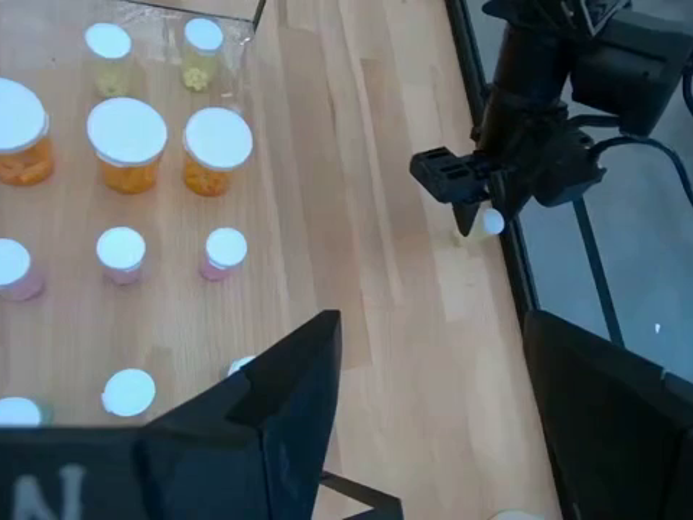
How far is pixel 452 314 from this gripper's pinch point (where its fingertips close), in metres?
0.402

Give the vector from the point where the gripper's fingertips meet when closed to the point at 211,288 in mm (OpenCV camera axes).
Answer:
(-121, 3, 260)

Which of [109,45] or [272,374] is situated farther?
[109,45]

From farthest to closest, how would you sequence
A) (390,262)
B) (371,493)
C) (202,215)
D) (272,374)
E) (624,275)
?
(624,275) → (390,262) → (202,215) → (371,493) → (272,374)

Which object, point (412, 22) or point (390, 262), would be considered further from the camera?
point (412, 22)

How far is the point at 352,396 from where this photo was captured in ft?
1.419

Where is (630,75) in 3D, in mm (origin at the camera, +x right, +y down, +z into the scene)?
(192, -124, 301)

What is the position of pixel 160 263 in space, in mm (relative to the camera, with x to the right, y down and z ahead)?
(-137, 3, 358)

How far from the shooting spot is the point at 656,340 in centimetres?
179.3

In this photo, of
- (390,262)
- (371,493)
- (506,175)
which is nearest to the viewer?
(371,493)

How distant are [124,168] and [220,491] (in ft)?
1.041

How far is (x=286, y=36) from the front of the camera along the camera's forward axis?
508 millimetres

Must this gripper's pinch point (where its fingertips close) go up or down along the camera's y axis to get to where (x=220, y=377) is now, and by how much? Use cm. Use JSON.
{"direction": "down", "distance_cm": 6.8}

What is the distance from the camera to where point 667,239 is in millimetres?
2002

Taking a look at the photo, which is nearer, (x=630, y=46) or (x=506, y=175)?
(x=630, y=46)

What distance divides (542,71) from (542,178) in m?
0.081

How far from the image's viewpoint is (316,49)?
519 millimetres

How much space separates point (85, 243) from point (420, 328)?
30.3 cm

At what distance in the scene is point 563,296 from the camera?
165.8 centimetres

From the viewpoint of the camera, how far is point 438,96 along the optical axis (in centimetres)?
57.1

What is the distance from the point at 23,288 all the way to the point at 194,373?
0.119 metres

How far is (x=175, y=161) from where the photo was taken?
0.383 m

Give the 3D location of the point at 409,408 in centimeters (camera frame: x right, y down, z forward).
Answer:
(6.1, 14.3, 45.0)

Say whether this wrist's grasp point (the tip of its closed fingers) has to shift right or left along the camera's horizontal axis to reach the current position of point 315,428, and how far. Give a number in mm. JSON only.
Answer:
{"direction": "left", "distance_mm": 24}

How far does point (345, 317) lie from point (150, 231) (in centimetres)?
18.6

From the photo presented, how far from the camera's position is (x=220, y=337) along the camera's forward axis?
1.183 feet

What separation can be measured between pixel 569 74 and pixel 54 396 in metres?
0.430
